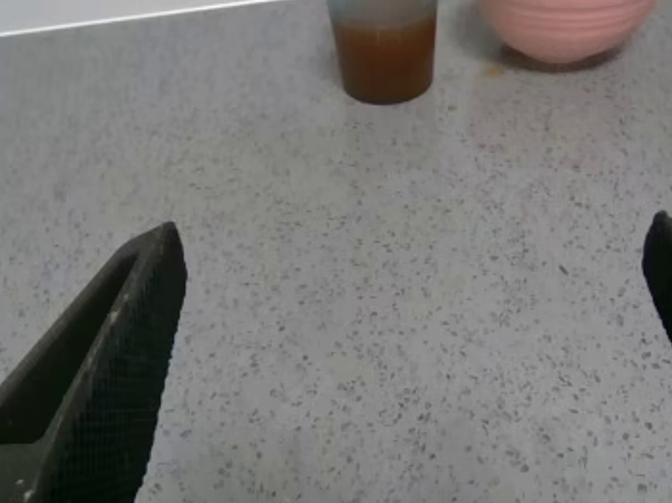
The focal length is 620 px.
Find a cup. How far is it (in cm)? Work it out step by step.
Location: (381, 10)
Edges: (330, 14), (435, 14)
Span in pixels = 435 - 330 = 105 px
True span ≈ 7.3 cm
Depth = focal length * true span / span in pixels = 620 * 7.3 / 105 = 43.1 cm
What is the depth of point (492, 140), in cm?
42.4
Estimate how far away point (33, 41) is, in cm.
60.5
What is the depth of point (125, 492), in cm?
8.7
